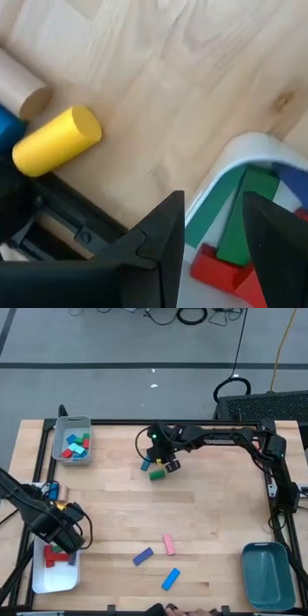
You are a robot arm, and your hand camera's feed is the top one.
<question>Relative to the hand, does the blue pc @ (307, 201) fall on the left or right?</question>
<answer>Right.</answer>
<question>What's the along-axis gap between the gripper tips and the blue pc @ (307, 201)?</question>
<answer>5.5 cm.</answer>
